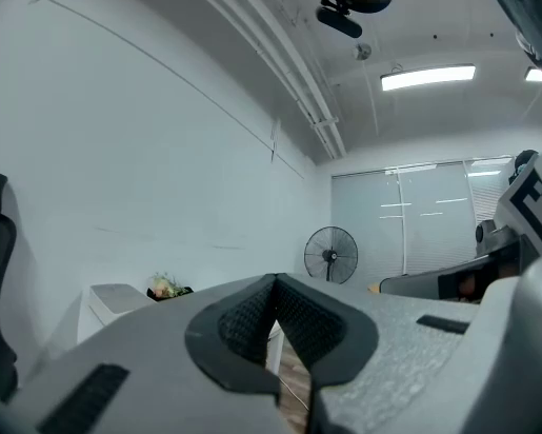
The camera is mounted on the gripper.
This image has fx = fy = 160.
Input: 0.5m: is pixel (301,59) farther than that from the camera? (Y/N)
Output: Y
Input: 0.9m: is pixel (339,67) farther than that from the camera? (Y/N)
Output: Y
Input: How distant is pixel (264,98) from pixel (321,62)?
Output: 1.28m
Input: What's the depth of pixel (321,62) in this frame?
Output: 1.75m
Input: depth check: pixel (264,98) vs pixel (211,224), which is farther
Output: Pixel (264,98)
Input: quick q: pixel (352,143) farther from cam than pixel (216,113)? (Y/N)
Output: Y
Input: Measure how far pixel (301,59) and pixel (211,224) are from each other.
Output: 1.72m
